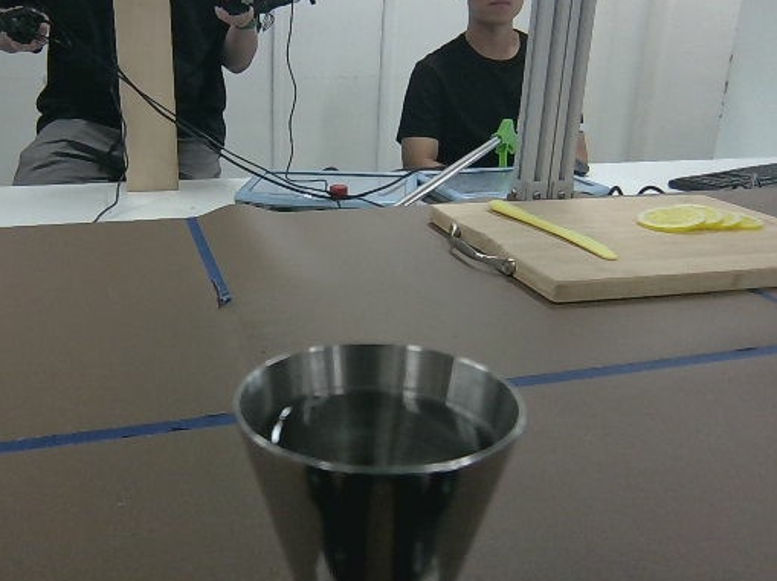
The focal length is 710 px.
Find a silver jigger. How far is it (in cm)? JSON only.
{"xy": [380, 441], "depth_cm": 17.9}
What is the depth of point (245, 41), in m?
1.642
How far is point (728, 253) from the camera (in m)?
0.583
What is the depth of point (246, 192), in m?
1.166
